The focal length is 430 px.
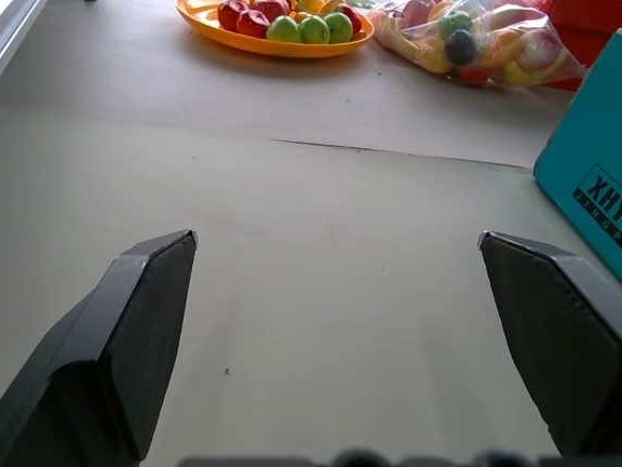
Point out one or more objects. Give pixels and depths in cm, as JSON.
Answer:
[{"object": "shoebox", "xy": [599, 186], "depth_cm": 22.9}]

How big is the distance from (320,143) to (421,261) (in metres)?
0.108

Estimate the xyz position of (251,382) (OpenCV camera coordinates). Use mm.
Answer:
(-20, 48, 138)

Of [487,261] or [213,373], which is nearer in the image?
[487,261]

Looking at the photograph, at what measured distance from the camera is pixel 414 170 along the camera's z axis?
26.5 cm

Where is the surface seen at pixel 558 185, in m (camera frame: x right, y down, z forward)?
(0.149, -0.029, 0.255)

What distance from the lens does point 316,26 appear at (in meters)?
0.367

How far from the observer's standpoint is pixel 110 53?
318 mm

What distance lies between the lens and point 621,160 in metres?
0.218

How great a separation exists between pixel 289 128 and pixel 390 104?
0.105 metres

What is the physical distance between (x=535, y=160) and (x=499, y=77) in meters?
0.121

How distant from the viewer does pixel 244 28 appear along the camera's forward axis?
363 mm

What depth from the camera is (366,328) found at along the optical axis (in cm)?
16.5

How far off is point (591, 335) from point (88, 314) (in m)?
0.079

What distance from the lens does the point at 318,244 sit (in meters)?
0.196

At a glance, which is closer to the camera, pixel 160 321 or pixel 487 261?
pixel 160 321

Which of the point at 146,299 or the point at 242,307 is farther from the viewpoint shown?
the point at 242,307

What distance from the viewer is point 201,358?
0.141 meters
